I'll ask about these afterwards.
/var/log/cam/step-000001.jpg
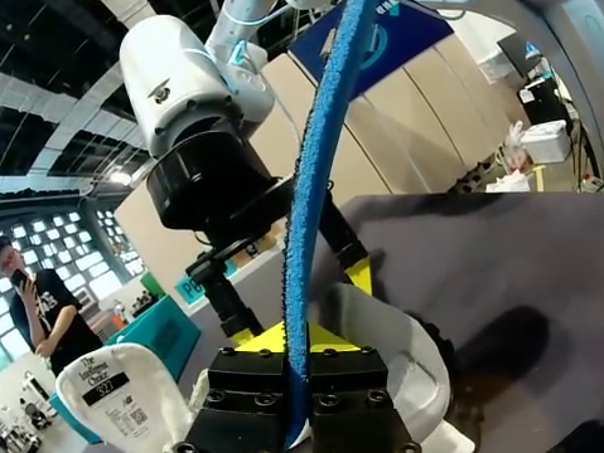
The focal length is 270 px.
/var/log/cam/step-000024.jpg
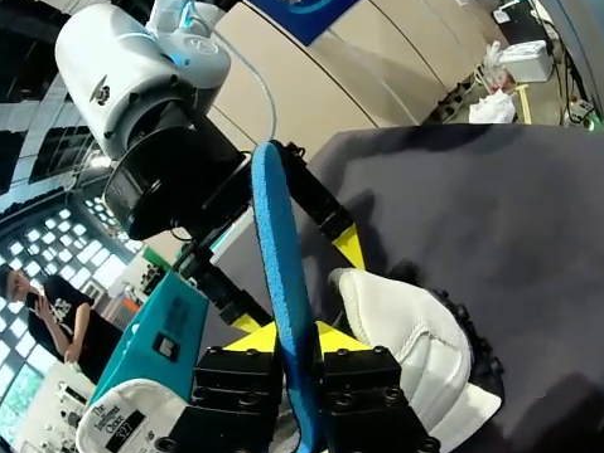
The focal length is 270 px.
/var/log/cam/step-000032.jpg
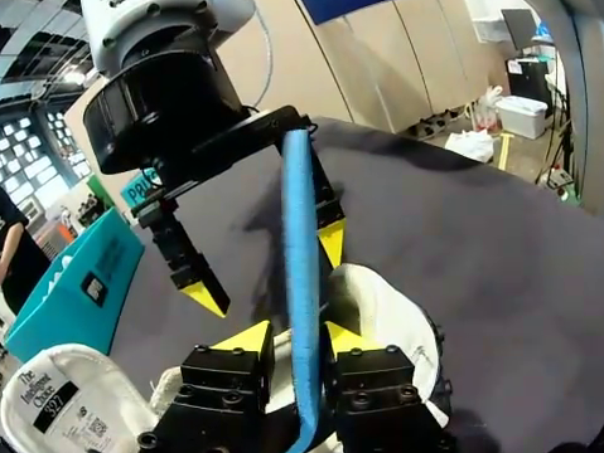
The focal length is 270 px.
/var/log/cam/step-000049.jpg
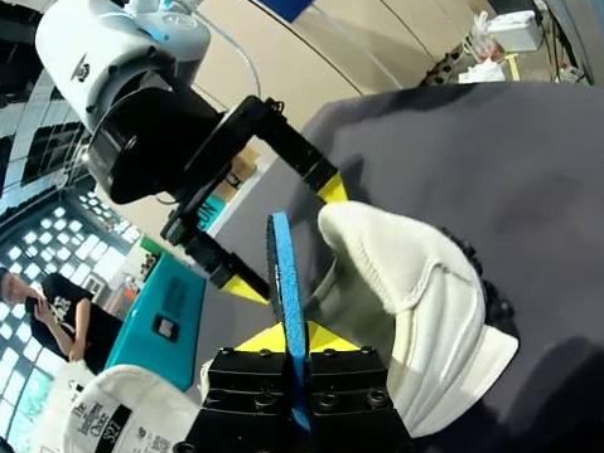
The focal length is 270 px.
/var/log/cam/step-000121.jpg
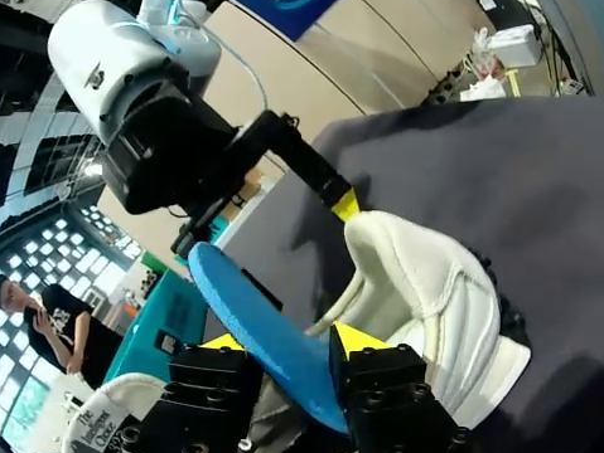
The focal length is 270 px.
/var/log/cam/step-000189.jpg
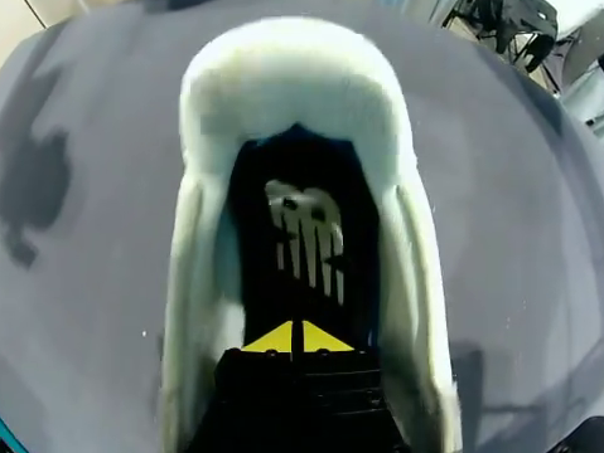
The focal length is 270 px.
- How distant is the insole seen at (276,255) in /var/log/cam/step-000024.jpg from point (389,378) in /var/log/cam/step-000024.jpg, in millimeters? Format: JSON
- {"value_mm": 61}
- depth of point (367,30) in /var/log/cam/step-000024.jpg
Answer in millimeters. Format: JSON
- {"value_mm": 1701}
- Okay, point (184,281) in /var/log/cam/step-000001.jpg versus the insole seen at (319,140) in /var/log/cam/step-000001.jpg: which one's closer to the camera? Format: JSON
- {"value": "insole seen at (319,140) in /var/log/cam/step-000001.jpg"}
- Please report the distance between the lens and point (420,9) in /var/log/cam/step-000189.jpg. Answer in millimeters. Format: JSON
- {"value_mm": 405}
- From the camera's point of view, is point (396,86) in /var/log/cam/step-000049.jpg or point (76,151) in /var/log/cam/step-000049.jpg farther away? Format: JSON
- {"value": "point (76,151) in /var/log/cam/step-000049.jpg"}
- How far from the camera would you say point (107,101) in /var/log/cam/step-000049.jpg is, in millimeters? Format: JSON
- {"value_mm": 140}
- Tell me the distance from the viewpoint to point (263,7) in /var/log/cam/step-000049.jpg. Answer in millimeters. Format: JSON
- {"value_mm": 1473}
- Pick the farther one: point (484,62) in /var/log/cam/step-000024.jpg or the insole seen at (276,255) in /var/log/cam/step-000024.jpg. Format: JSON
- {"value": "point (484,62) in /var/log/cam/step-000024.jpg"}
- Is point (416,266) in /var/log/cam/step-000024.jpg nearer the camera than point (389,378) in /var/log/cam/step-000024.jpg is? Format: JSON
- {"value": false}
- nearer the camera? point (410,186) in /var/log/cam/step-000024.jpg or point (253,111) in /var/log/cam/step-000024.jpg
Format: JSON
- {"value": "point (410,186) in /var/log/cam/step-000024.jpg"}
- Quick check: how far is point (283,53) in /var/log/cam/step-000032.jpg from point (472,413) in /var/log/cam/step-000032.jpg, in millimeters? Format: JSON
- {"value_mm": 2116}
